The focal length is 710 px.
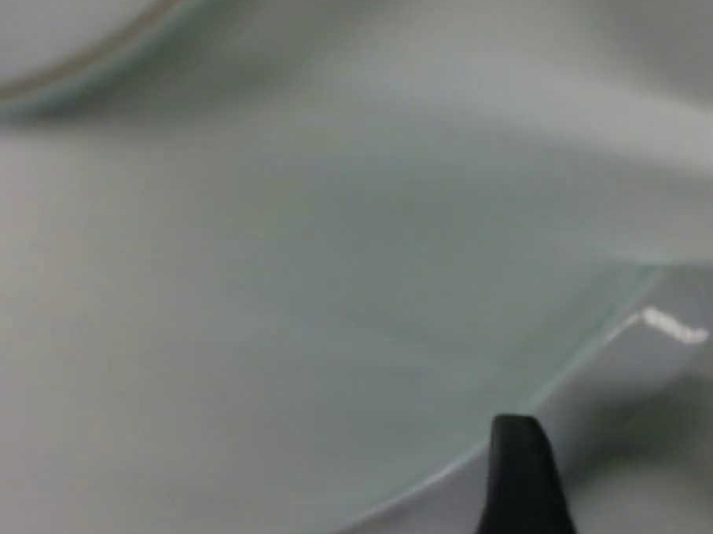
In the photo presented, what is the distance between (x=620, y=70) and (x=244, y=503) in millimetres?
128

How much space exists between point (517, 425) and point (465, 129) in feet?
0.210

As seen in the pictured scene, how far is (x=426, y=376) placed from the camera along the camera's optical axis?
0.158 metres

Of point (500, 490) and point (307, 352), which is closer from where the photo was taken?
point (500, 490)

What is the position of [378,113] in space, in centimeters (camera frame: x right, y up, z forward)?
(0.5, 3.2, 14.9)

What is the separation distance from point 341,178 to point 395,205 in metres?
0.013

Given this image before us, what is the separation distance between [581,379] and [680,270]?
0.102 feet

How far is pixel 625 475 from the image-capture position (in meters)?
0.157

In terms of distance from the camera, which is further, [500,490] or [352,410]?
[352,410]

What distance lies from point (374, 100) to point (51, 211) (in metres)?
0.076

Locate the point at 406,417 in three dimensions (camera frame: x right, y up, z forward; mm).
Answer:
(11, -34, 161)

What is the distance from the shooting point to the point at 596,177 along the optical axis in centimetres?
14.5

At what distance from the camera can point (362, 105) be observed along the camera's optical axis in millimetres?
149

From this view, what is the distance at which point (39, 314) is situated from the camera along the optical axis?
0.551ft

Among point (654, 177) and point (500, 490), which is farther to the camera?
point (654, 177)

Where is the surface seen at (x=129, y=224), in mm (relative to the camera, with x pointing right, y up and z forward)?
(-50, 9, 161)

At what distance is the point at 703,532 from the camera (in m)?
0.157

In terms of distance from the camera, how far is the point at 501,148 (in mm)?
147

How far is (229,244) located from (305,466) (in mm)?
55

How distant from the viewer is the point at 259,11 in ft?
0.475

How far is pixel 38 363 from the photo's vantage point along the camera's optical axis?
6.72 inches
